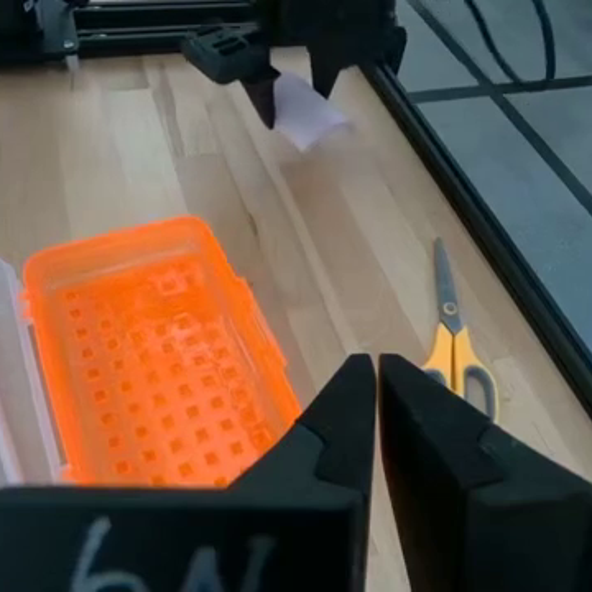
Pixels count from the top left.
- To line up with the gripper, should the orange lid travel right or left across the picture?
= right
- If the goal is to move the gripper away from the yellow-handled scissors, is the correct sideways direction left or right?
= left
